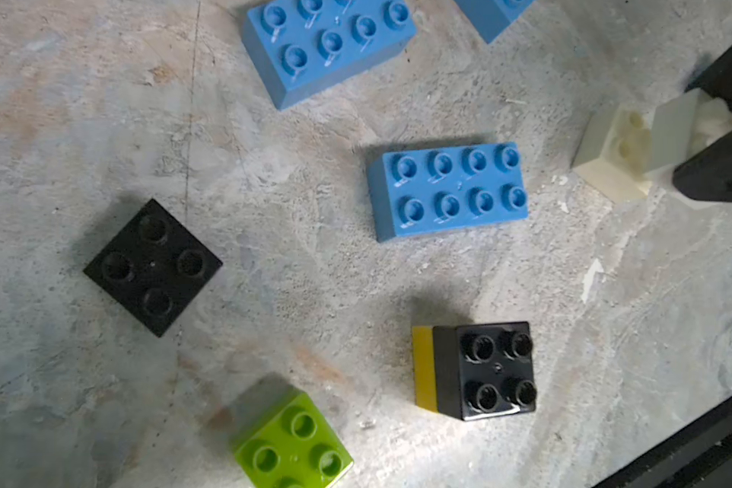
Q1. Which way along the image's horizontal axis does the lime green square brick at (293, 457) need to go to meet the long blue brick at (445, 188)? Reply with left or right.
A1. Right.

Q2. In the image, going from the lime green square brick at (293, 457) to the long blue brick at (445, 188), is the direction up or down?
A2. Up.

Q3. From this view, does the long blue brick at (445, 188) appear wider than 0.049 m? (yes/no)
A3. No.

